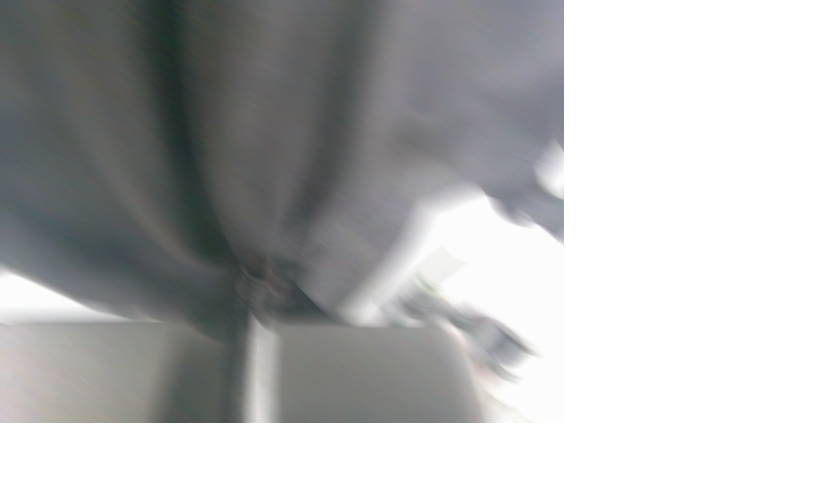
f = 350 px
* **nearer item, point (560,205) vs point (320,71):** Point (320,71).
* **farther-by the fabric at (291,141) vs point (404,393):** 9.0 cm.
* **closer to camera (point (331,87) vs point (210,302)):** Point (210,302).
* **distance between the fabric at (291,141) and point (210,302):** 6.1 cm.
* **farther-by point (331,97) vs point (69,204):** 2.0 cm.
